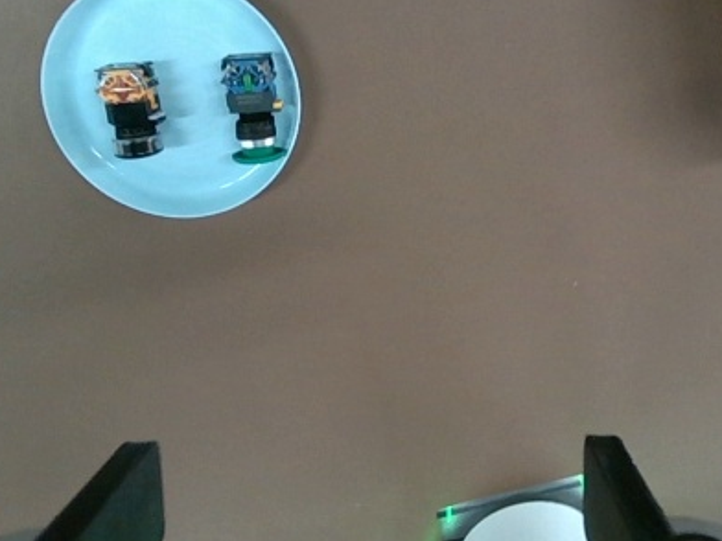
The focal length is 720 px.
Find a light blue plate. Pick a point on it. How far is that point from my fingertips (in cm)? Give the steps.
Where the fingertips would meet: pixel (377, 452), depth ≈ 16.4 cm
Light blue plate: pixel (172, 19), depth ≈ 51.2 cm
Ahead = object depth - fingertip depth = 51.2 - 16.4 = 34.8 cm
Right of the fingertips ≈ -17.0 cm
Down from the fingertips ≈ -18.0 cm
Straight-line distance = √(ahead² + right² + down²) = √(34.8² + (-17.0)² + (-18.0)²) = 42.7 cm
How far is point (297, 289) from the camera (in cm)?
59.9
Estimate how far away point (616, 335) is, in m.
0.636
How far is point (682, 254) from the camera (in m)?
0.610
